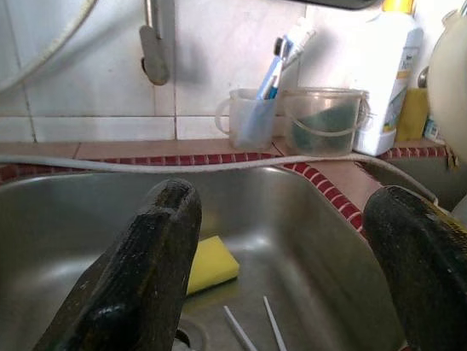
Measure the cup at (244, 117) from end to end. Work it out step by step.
Real span: about 9.4 cm
Edge pixels: (241, 148), (248, 89)
Span in pixels = sqrt((248 - 241)^2 + (148 - 89)^2) = 59 px
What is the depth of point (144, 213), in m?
0.077
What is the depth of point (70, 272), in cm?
45.0
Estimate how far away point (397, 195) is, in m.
0.095
